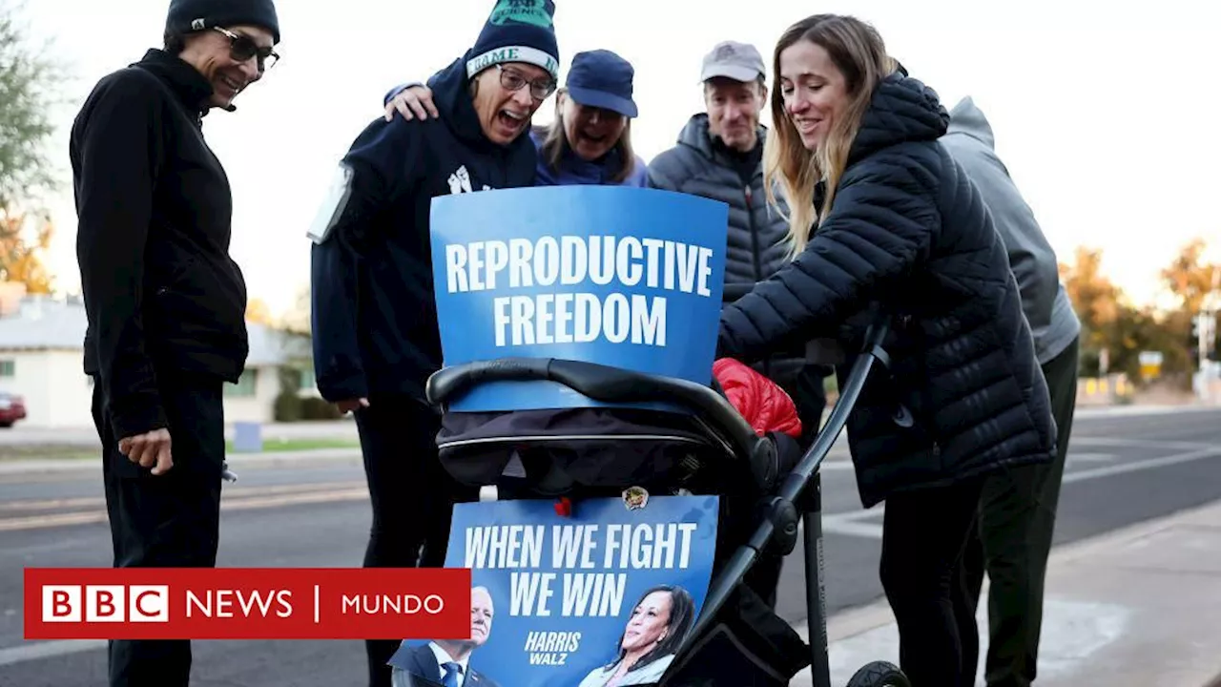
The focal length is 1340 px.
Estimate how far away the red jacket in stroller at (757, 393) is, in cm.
276.4
